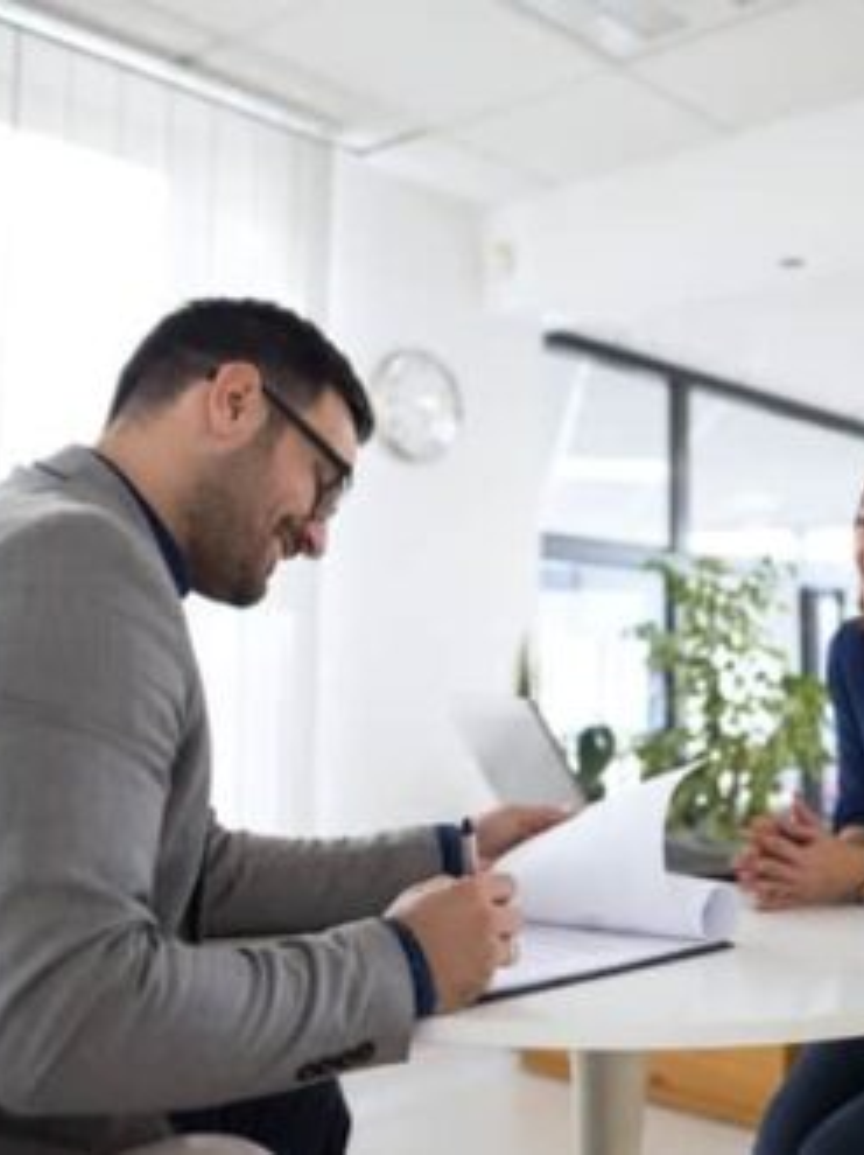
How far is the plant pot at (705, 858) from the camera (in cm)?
231.1
